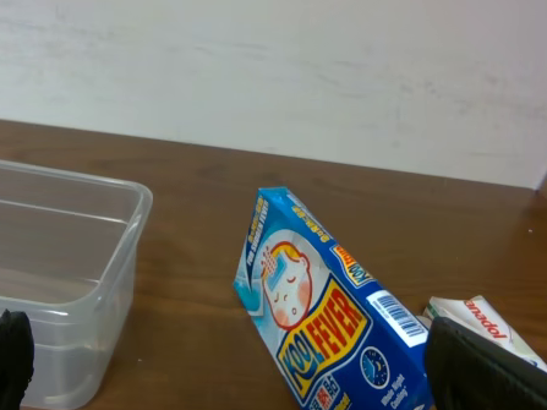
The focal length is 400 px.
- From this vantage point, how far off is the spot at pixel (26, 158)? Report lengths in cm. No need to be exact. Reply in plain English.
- The camera sees the spot at pixel (26, 158) at a depth of 46cm.
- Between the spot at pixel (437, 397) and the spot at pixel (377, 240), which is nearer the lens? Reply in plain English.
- From the camera's viewpoint, the closer of the spot at pixel (377, 240) and the spot at pixel (437, 397) is the spot at pixel (437, 397).
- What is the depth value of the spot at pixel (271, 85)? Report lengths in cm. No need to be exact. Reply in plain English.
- The spot at pixel (271, 85) has a depth from the camera of 56cm.
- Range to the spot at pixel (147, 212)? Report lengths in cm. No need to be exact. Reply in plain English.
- Along the camera's viewing axis, the spot at pixel (147, 212) is 27cm out.
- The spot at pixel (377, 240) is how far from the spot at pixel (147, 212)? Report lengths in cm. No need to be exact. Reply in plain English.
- Measured point to point, the spot at pixel (147, 212) and the spot at pixel (377, 240) are 29cm apart.
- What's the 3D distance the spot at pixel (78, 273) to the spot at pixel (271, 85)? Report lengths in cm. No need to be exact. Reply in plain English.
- The estimated distance from the spot at pixel (271, 85) to the spot at pixel (78, 273) is 37cm.
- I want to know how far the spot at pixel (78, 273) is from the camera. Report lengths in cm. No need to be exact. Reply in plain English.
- Relative to the camera, the spot at pixel (78, 273) sits at a depth of 32cm.
